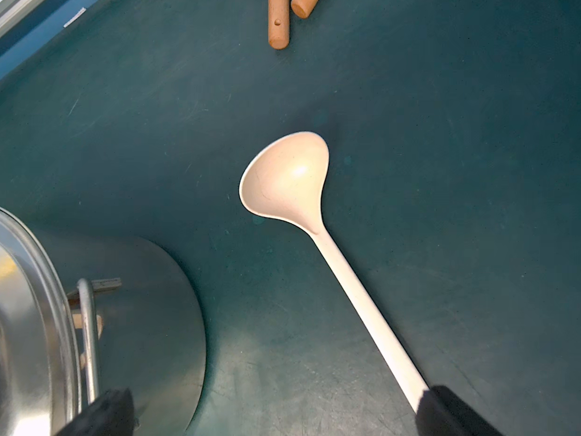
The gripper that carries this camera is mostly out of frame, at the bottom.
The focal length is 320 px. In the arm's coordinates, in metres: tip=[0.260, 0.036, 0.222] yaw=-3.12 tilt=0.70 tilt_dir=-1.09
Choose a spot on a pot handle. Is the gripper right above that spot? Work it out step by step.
Pot handle: pixel (86, 292)
Spot straight below the gripper: (356, 329)
Offset right in the picture: about -0.158 m
Offset up in the picture: about 0.032 m
Picture right, in the arm's axes = (cos(yaw), sin(yaw)) = (cos(-3.12), sin(-3.12)) = (-1.000, -0.022)
Picture up, in the arm's axes = (-sin(yaw), cos(yaw)) = (0.022, -1.000)
Move = offset right * picture right + offset up * picture up = -0.158 * (-1.000, -0.022) + 0.032 * (0.022, -1.000) = (0.159, -0.029) m
New position = tip + move = (0.260, 0.036) + (0.159, -0.029) = (0.419, 0.007) m
Distance to move = sqrt(0.159^2 + (-0.029)^2) = 0.162 m
Lined up (within 0.02 m)? 0.162 >= 0.02, so no
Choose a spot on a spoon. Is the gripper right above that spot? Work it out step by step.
Spoon: pixel (283, 179)
Spot straight below the gripper: (356, 329)
Offset right in the picture: about -0.060 m
Offset up in the picture: about 0.131 m
Picture right, in the arm's axes = (cos(yaw), sin(yaw)) = (cos(-3.12), sin(-3.12)) = (-1.000, -0.022)
Picture up, in the arm's axes = (-sin(yaw), cos(yaw)) = (0.022, -1.000)
Move = offset right * picture right + offset up * picture up = -0.060 * (-1.000, -0.022) + 0.131 * (0.022, -1.000) = (0.063, -0.130) m
New position = tip + move = (0.260, 0.036) + (0.063, -0.130) = (0.323, -0.094) m
Distance to move = sqrt(0.063^2 + (-0.130)^2) = 0.144 m
Lined up (within 0.02 m)? 0.144 >= 0.02, so no
